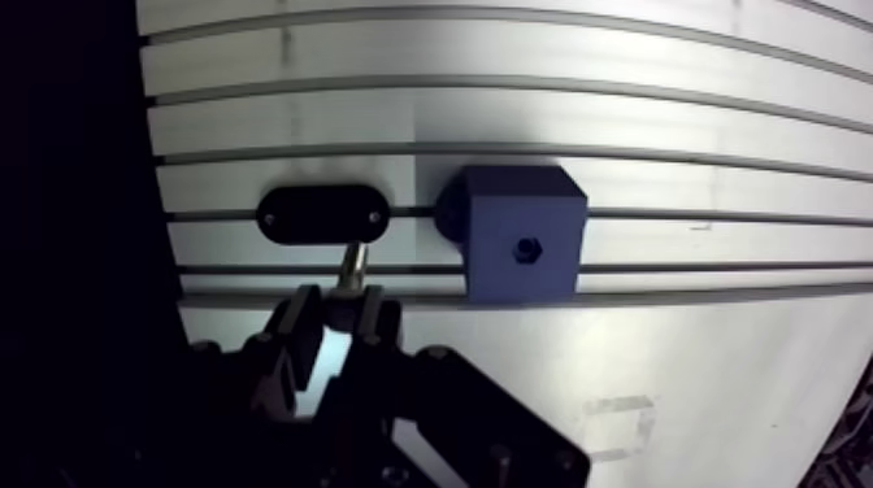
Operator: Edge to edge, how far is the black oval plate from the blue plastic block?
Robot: approx. 1.4 inches
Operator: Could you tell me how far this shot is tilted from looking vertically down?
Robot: approx. 23°
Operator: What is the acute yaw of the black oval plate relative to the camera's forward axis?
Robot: approx. 87°
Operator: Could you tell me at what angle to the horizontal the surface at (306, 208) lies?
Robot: approx. 19°
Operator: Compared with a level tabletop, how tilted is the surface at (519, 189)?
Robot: approx. 84°
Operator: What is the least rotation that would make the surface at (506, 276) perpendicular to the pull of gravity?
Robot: approx. 2°
